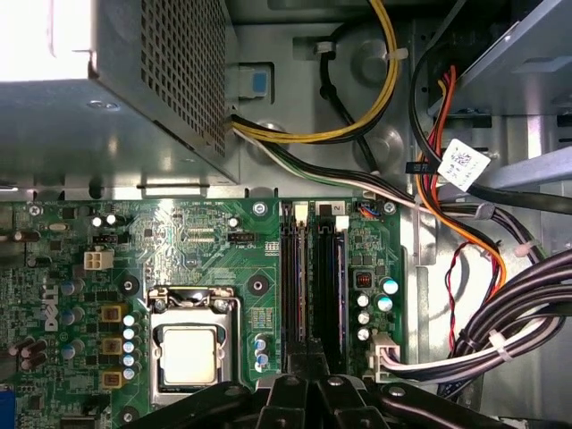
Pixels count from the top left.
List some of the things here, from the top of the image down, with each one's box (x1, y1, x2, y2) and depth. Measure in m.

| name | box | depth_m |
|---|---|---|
| black cable bundle | [265, 143, 414, 202] | 0.193 |
| green motherboard | [0, 198, 404, 429] | 0.196 |
| black cable bundle | [441, 203, 544, 265] | 0.163 |
| black cable bundle | [438, 250, 572, 399] | 0.131 |
| silver CPU processor | [147, 286, 242, 406] | 0.194 |

